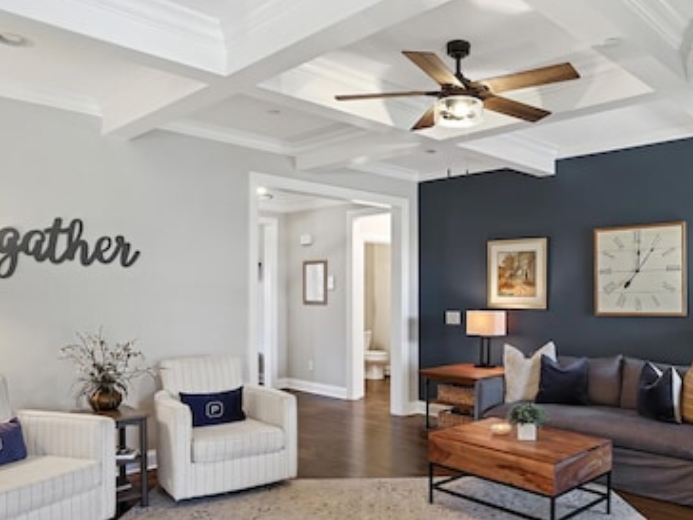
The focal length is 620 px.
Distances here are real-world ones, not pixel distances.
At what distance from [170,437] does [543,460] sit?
7.62ft

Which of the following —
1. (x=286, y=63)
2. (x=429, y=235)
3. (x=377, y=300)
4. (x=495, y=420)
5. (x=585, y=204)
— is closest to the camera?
(x=286, y=63)

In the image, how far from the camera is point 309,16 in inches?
114

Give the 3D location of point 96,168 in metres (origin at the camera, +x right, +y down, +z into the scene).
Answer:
(-1.75, -0.63, 4.82)

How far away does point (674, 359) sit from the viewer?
15.4 ft

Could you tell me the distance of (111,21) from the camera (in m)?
3.11

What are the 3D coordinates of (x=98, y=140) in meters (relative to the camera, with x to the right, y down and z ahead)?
(-1.73, -0.84, 4.83)

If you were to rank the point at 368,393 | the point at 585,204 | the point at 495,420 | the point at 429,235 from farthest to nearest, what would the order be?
1. the point at 368,393
2. the point at 429,235
3. the point at 585,204
4. the point at 495,420

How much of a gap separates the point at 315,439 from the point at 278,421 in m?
1.50

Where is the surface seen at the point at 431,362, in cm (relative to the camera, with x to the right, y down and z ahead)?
(96, 115, 680)

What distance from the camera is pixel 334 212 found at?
8237 mm

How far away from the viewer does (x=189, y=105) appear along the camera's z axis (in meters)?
3.99

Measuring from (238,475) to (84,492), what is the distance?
0.93 m

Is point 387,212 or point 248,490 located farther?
point 387,212

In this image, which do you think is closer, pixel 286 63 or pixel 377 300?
pixel 286 63

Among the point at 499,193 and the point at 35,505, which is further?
the point at 499,193

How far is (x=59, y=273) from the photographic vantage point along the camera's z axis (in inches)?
182

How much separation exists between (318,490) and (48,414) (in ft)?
5.62

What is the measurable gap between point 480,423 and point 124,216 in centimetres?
301

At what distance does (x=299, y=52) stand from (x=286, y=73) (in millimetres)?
634

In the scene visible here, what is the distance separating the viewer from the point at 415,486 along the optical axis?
4.22 metres

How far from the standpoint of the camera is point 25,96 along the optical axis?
4.50m

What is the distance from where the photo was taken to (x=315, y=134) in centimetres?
532
